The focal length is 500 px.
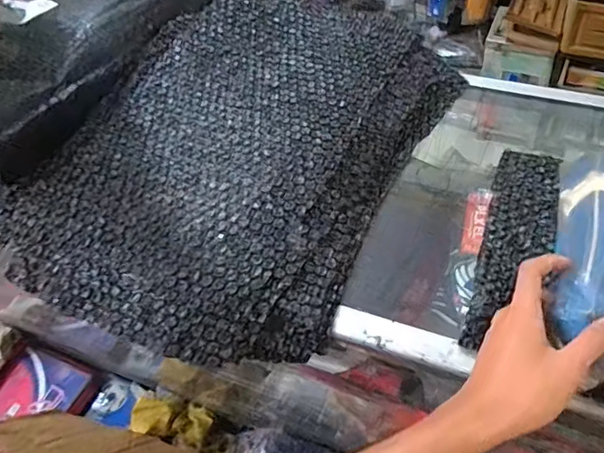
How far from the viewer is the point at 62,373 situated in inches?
50.81

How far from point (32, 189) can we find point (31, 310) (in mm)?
795

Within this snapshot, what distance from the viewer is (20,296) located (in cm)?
133.7

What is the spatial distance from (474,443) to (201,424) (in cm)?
93.4

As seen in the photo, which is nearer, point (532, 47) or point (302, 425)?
point (302, 425)

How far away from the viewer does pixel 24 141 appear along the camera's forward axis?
65.8 centimetres

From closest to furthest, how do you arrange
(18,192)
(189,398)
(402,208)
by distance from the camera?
1. (18,192)
2. (402,208)
3. (189,398)

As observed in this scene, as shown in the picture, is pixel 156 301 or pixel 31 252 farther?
pixel 31 252

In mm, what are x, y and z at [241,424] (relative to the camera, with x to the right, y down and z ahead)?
(-117, 423, 1190)

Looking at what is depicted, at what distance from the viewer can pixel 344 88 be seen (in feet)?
2.075

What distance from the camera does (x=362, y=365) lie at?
0.631 meters

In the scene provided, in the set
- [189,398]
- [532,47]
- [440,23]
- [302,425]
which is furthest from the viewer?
[440,23]

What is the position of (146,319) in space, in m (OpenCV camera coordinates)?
(-0.144, 0.087, 0.537)

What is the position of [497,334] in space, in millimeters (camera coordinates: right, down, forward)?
(163, 89, 405)

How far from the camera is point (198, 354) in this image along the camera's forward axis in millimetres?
521

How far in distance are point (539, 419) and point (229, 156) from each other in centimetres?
41.9

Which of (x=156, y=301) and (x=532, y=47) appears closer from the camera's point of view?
(x=156, y=301)

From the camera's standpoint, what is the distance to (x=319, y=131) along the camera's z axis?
59.8cm

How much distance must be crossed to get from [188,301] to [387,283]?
11.30 inches

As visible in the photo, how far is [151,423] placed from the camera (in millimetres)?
1196

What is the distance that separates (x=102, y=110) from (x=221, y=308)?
1.076 ft

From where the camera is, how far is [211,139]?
62.8cm

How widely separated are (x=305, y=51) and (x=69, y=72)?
29.5 cm
